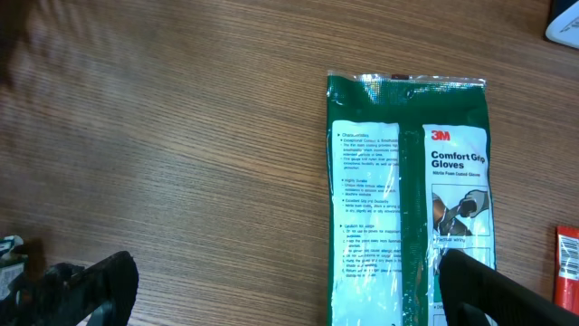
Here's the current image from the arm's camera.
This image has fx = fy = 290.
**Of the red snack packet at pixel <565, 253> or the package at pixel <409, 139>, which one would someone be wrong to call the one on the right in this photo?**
The package

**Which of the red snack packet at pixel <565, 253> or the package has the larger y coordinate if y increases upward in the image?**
The package

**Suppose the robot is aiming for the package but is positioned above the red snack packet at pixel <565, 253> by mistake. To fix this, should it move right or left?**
Left

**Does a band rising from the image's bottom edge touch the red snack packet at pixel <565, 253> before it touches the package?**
Yes

